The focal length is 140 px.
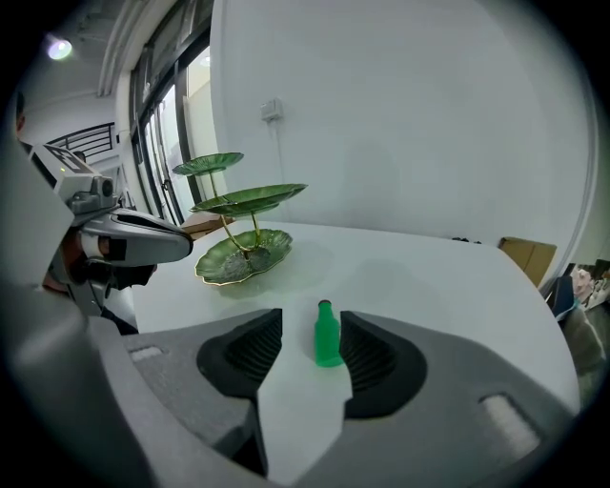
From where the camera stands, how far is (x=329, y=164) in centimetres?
52.6

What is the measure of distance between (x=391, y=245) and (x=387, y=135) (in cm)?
38.5

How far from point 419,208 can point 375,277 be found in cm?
40.7

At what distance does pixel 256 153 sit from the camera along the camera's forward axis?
1.995 ft

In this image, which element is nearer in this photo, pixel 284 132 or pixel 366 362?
pixel 366 362

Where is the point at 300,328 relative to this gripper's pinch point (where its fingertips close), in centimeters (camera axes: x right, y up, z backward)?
(-0.3, -7.9, -9.2)

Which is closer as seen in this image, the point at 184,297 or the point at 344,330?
the point at 344,330

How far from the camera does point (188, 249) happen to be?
0.121 meters

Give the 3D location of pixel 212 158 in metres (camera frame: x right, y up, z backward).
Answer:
(-0.189, 0.165, -0.234)

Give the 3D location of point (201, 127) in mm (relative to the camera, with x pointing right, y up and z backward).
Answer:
(-1005, 1088, -974)

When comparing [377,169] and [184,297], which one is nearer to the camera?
[184,297]

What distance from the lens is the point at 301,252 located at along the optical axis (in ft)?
1.285

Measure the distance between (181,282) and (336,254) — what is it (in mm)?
430

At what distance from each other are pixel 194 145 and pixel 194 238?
121.9 cm

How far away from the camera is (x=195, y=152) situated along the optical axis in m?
1.141

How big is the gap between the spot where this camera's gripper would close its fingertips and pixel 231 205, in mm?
135

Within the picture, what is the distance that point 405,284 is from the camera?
0.786 feet

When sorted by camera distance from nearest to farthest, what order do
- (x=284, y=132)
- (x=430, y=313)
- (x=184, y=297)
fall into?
(x=430, y=313), (x=184, y=297), (x=284, y=132)

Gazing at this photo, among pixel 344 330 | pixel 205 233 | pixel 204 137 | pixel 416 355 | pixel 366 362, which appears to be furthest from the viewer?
pixel 204 137

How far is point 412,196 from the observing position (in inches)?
18.09

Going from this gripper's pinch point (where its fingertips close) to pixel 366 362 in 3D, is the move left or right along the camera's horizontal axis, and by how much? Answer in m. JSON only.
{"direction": "right", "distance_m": 0.041}

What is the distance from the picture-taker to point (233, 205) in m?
0.155

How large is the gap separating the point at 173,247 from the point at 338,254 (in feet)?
1.070

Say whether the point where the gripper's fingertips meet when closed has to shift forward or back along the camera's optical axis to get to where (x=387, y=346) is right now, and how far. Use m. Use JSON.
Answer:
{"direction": "back", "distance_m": 0.053}

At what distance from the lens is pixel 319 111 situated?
43.9 cm

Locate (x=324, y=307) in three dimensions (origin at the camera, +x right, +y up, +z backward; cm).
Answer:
(2.5, -9.6, -19.7)

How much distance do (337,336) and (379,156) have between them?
55.8 cm
